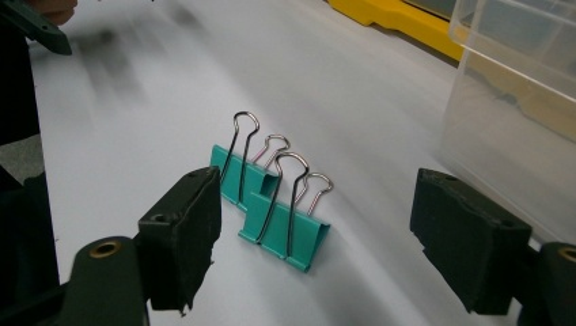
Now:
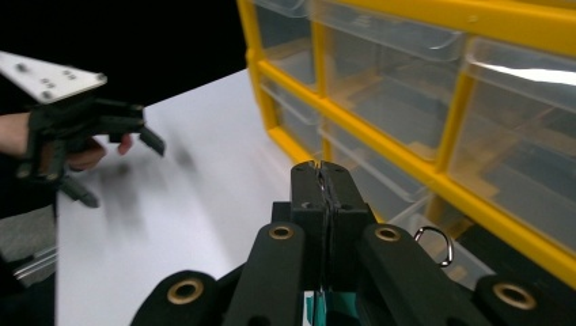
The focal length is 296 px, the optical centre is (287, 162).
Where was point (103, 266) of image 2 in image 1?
[96, 135]
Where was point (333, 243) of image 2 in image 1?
on the gripper
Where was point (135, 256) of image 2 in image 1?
[134, 120]
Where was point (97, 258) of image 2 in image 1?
[86, 127]
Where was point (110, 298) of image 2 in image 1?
[109, 165]
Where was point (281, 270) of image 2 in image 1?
on the gripper
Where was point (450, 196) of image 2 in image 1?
out of view
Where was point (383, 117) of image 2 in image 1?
out of view
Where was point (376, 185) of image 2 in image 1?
out of view
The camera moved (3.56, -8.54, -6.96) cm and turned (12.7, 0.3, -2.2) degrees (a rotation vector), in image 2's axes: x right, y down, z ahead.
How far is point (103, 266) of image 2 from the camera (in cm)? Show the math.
Same point in image 1: (96, 135)
Lens distortion: small
Without the rotation = (96, 135) rotated by (-12.7, -0.3, 2.2) degrees = (93, 193)
Shift in y = 193 - 266 = -73 px
Pixels from centre = 193 - 162 = 31 px
Depth = (focal length * move down - pixels from centre * move ahead) / shift = (296 * (-8.54) - 31 * (-6.96)) / (-73) = (-2527.84 - (-215.76)) / (-73) = -2312.08 / (-73) = 31.7 cm
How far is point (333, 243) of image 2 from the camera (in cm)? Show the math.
Same point in image 1: it moves with the camera, so can't triangulate
Estimated depth ≈ 7.7 cm
